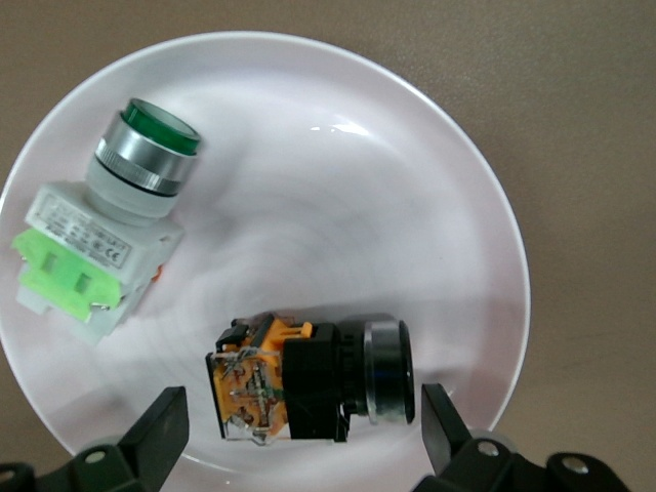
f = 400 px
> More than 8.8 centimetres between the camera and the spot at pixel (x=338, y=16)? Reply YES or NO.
YES
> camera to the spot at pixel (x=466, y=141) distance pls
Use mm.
It's 120 millimetres away.
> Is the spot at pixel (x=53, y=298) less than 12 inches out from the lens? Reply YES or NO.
YES
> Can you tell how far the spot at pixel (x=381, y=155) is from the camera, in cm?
Estimated at 13.5 centimetres.
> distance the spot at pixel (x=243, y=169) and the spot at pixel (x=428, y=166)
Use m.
Around 0.064 metres.
